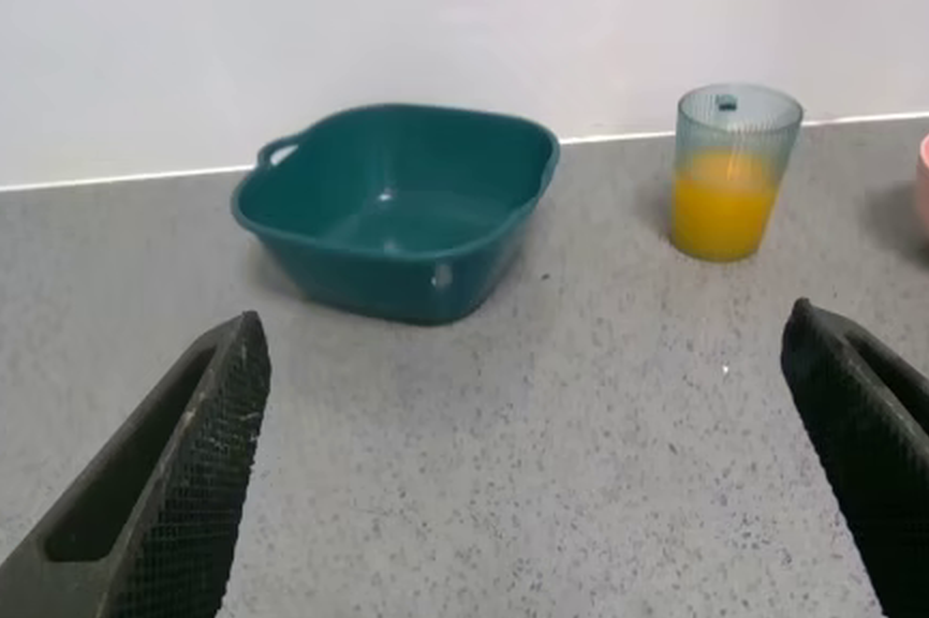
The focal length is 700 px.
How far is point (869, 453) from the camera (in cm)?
9.4
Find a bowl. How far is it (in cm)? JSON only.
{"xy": [385, 200], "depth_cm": 60.1}
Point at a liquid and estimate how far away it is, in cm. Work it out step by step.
Pixel: (728, 181)
Opposite edges: (675, 201), (771, 211)
Apparent span = sqrt((771 - 675)^2 + (211 - 201)^2) = 97 px
Physical span: about 6.8 cm
Depth = focal length * physical span / apparent span = 700 * 6.8 / 97 = 49.1 cm
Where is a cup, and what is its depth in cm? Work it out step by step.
Pixel: (717, 106)
Opposite edges: (733, 261), (740, 85)
Apparent span = sqrt((740 - 733)^2 + (261 - 85)^2) = 176 px
Physical span: about 12.9 cm
Depth = focal length * physical span / apparent span = 700 * 12.9 / 176 = 51.3 cm
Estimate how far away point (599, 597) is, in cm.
33.4
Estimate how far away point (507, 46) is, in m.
0.64
